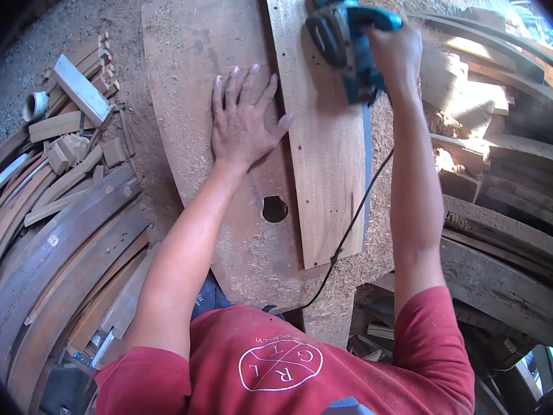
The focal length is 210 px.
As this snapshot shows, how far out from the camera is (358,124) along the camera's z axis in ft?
1.300

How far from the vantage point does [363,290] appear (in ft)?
4.174

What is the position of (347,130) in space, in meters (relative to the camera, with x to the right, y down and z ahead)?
(0.143, -0.159, 0.398)

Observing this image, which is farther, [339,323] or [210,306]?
[339,323]

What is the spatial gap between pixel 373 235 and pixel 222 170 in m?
0.439

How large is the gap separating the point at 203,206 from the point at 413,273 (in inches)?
12.74

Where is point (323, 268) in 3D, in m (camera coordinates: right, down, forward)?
(0.131, 0.170, 0.568)

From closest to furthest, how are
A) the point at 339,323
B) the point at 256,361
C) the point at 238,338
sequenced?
the point at 256,361 → the point at 238,338 → the point at 339,323

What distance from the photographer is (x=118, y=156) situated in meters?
0.882

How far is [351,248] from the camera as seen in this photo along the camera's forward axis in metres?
0.526

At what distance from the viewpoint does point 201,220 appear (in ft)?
0.967

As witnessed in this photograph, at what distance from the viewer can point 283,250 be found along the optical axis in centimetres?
51.1

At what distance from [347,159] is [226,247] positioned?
1.094ft

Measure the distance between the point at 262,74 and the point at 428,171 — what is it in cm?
33.0

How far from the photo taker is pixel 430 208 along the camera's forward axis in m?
0.240

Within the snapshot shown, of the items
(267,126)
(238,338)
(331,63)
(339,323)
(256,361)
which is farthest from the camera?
(339,323)

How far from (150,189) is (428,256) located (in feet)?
3.899

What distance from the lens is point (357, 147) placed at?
41.7 centimetres

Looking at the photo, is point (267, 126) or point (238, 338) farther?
point (267, 126)

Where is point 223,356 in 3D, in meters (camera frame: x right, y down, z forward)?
(-0.071, 0.191, 0.221)

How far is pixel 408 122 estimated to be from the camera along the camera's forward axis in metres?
0.224

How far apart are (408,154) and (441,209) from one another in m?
0.099
